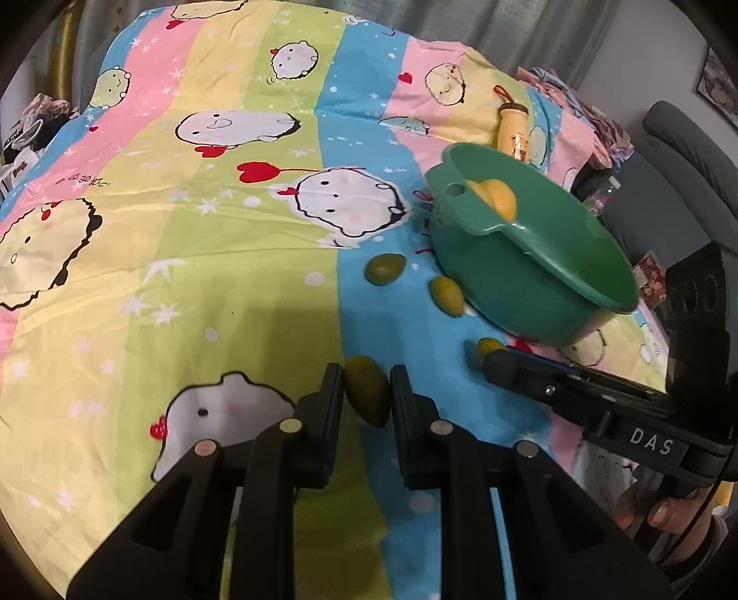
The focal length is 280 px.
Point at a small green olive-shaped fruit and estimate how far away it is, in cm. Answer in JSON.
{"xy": [368, 397], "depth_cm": 11.1}
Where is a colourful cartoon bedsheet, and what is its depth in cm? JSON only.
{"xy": [185, 231], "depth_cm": 15.9}
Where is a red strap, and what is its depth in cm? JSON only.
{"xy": [502, 93], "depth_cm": 42.3}
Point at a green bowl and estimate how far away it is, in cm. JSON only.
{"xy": [531, 296], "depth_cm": 14.2}
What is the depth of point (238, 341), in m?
0.131
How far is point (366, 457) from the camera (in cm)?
11.5
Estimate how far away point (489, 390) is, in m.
0.153
